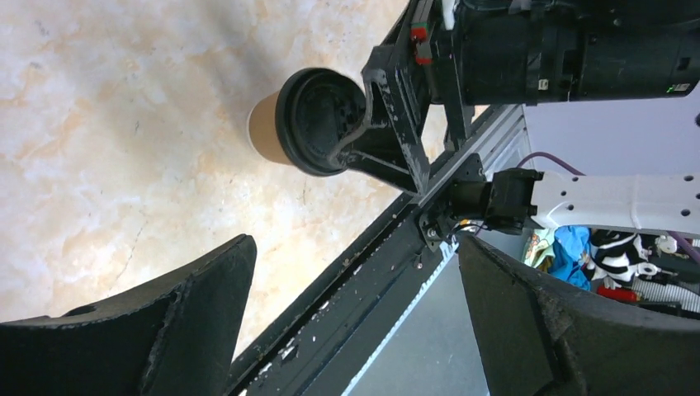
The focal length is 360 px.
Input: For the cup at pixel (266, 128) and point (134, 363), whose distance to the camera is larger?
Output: the cup at pixel (266, 128)
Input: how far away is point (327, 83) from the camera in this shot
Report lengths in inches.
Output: 11.4 in
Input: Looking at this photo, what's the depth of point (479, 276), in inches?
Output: 4.9 in
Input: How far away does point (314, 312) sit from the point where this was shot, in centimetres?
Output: 42.0 cm
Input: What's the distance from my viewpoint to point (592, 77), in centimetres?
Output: 17.2 cm
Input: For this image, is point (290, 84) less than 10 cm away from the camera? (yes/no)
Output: no
